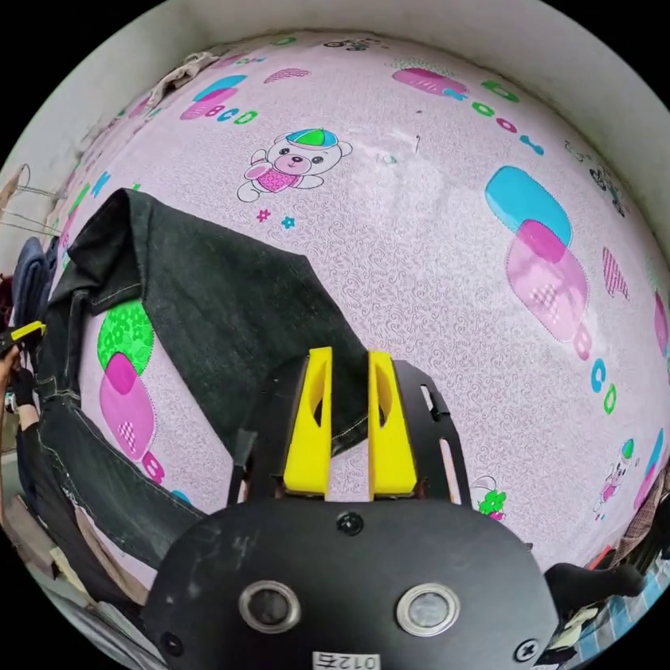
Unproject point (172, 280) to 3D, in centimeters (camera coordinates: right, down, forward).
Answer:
(-13.9, -4.9, 16.3)

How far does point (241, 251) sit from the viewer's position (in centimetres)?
16.2

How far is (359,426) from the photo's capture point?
138 mm

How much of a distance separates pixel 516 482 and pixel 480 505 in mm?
39

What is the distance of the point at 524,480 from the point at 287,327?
0.23 metres

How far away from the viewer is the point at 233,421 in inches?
5.75

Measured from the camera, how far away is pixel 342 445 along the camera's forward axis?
5.39 inches

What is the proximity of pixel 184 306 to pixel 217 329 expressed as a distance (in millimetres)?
40

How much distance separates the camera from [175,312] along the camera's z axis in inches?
6.25

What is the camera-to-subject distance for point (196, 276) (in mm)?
162

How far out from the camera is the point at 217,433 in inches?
5.76

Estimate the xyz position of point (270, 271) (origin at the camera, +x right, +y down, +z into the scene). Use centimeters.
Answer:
(-4.7, -4.7, 15.8)

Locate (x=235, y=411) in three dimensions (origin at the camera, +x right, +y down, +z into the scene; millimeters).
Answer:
(-72, 53, 147)

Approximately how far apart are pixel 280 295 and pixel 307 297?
0.062 ft

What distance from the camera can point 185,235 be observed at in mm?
170

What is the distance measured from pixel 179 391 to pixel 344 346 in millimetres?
135

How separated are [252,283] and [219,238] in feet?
0.18

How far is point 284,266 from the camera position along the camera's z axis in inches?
6.21
